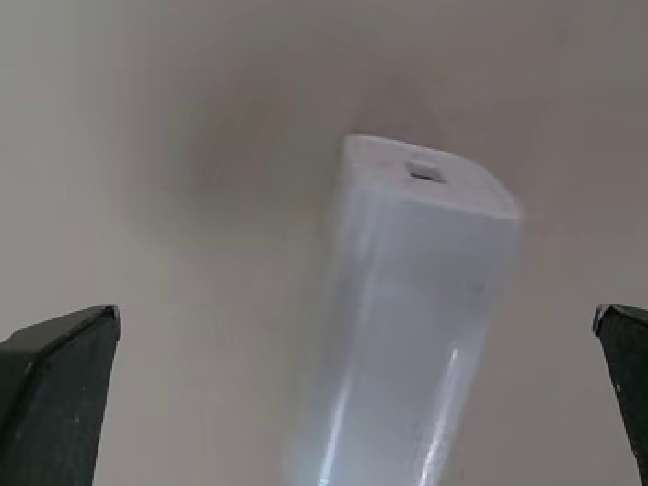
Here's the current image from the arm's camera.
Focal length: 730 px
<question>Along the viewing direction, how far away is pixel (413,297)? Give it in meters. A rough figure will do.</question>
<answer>0.10 meters</answer>
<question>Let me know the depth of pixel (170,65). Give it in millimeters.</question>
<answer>124 millimeters</answer>
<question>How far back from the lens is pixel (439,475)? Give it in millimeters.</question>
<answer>111 millimeters</answer>
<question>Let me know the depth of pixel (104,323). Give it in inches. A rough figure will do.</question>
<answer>4 inches</answer>
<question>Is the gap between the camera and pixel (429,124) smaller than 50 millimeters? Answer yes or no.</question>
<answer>No</answer>
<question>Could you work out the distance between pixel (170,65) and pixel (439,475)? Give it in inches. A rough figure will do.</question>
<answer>3 inches</answer>
